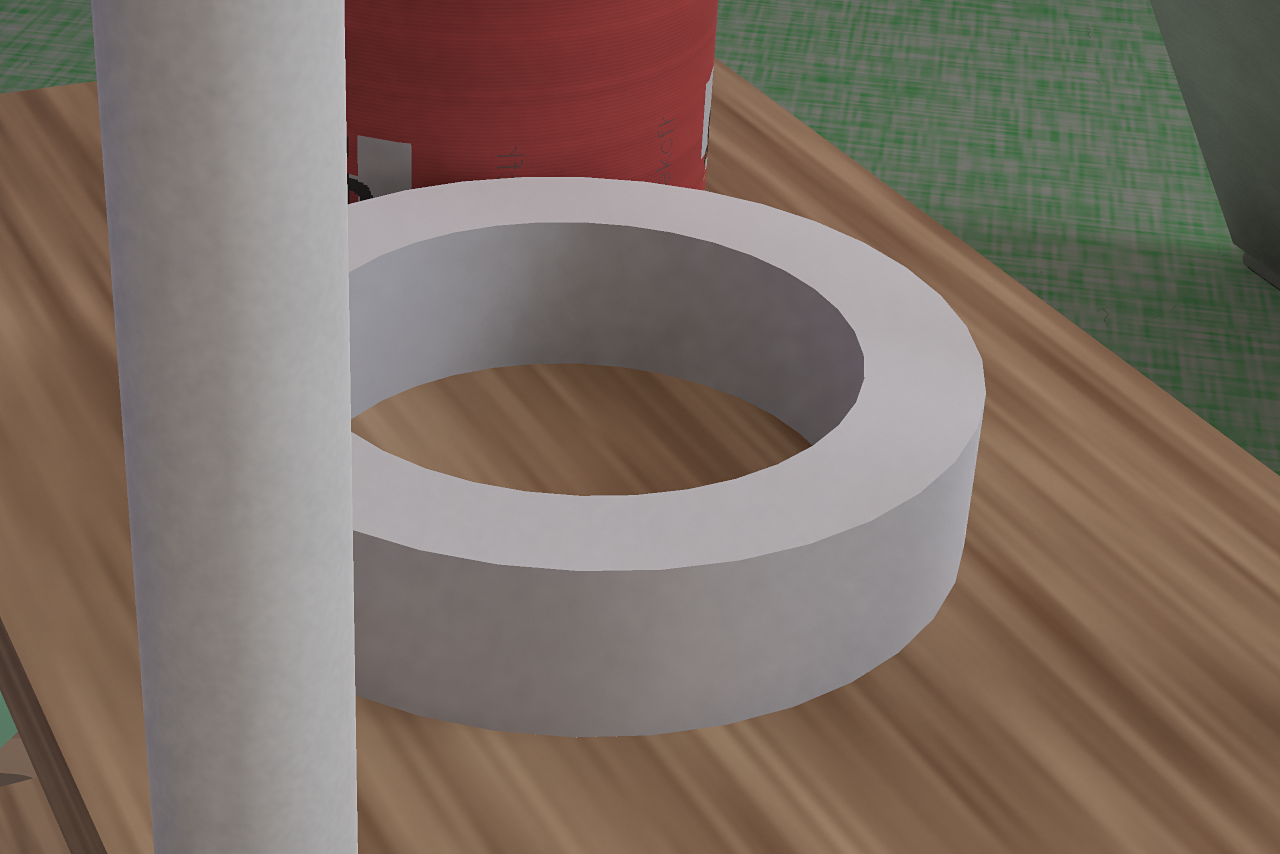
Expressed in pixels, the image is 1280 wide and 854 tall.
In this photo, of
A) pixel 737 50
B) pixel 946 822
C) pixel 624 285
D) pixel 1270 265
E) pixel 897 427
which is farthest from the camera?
pixel 737 50

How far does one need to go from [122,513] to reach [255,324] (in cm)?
16.4

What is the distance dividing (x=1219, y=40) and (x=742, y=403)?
0.415 metres

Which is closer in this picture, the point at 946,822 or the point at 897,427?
the point at 946,822

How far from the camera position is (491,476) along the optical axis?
1.075 feet

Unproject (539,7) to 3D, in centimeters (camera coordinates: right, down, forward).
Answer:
(-1.5, -6.2, 34.5)

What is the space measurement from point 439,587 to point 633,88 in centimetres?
11.8

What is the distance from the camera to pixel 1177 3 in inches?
28.51

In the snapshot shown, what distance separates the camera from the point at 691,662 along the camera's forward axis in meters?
0.275

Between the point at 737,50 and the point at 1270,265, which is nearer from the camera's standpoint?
the point at 1270,265

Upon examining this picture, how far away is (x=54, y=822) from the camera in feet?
1.649

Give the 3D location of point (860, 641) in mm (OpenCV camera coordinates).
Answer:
(27, 27, 288)

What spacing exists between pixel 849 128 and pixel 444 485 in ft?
2.099

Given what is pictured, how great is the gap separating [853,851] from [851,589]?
3.4cm

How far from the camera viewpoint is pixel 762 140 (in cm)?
43.5

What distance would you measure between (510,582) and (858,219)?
0.159m

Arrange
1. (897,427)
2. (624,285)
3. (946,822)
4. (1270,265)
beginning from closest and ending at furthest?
(946,822) < (897,427) < (624,285) < (1270,265)

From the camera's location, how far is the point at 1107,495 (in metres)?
0.331

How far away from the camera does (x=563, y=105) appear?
1.163ft

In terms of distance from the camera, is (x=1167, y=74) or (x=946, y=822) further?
(x=1167, y=74)

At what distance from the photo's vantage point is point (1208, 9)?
2.316 feet

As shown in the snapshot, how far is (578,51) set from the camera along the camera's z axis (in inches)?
13.82

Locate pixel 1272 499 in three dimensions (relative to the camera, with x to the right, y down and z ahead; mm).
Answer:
(91, 10, 333)
